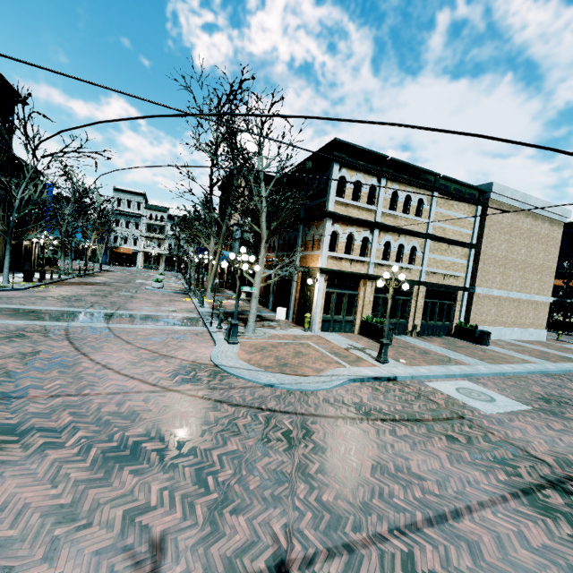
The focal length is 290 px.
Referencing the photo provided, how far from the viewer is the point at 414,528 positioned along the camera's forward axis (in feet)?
12.4

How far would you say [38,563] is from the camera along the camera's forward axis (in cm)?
285

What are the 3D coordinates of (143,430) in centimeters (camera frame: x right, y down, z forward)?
(-259, 261, 520)

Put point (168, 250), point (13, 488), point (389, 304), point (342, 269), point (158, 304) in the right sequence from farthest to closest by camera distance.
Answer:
1. point (168, 250)
2. point (158, 304)
3. point (342, 269)
4. point (389, 304)
5. point (13, 488)

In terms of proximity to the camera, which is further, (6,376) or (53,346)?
(53,346)

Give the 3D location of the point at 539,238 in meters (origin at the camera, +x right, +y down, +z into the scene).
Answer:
(19.12, -3.62, 21.66)

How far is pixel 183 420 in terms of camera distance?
568 centimetres

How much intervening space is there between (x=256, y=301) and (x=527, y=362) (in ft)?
45.3

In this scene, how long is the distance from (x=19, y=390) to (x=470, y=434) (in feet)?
32.2

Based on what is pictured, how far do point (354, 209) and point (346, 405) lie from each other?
35.6ft

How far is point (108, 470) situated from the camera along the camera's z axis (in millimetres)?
4156

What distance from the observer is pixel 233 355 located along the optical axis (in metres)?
9.79

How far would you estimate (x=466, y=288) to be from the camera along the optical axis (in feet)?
60.9

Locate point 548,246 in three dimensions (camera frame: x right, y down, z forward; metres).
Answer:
(20.30, -3.09, 22.20)

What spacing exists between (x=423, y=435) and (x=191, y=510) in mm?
4892

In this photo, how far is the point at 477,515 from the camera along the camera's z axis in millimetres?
4137

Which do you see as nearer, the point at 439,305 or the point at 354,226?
the point at 354,226

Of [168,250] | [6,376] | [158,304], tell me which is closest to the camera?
[6,376]

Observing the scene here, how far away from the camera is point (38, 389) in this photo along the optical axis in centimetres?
611

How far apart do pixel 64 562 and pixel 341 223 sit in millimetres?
14428

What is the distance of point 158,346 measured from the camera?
9883mm

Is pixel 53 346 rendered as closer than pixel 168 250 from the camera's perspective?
Yes

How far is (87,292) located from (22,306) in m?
6.61
